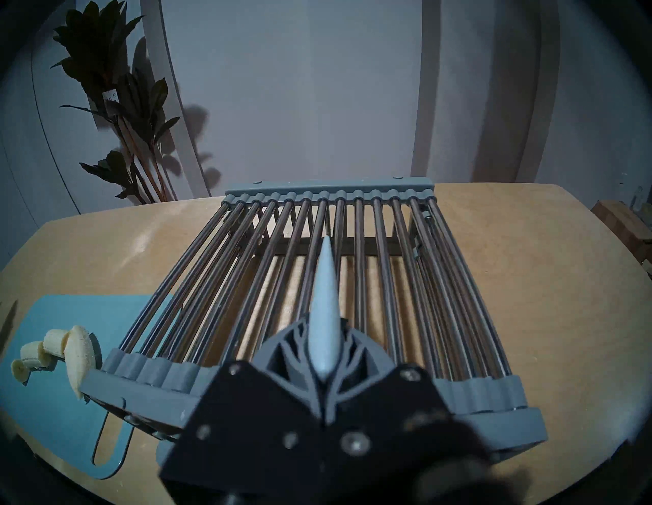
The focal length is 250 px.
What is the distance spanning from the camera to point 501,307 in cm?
22.0

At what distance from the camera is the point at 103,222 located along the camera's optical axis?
43.0cm

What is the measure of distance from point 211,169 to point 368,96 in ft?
3.496

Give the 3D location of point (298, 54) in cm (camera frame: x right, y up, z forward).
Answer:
(-12.1, 101.5, 115.1)

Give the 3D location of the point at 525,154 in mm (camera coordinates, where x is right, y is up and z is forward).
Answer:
(1291, 631, 1375)

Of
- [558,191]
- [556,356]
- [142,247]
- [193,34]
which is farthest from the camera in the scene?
[193,34]

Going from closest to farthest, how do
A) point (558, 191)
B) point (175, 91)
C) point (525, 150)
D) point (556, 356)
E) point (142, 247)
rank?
point (556, 356)
point (142, 247)
point (558, 191)
point (175, 91)
point (525, 150)

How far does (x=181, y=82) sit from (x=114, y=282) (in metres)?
1.477

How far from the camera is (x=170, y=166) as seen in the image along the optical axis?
136.0 centimetres

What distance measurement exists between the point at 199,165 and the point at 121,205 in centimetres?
79.5

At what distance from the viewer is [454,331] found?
0.112 metres

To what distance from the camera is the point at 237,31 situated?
42.51 inches

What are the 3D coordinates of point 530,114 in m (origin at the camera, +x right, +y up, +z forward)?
(1.270, 0.850, 1.251)

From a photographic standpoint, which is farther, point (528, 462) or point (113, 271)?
point (113, 271)

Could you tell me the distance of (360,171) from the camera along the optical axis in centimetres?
139.4

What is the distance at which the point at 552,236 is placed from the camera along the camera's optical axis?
29.1cm

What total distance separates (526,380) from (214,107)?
1.685 metres

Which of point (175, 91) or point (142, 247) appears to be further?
point (175, 91)

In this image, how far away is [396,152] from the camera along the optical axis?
130.4cm

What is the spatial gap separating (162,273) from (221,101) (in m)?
1.396

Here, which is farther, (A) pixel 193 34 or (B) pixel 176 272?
(A) pixel 193 34

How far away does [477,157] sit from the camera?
145.7cm

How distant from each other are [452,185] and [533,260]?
0.646 feet
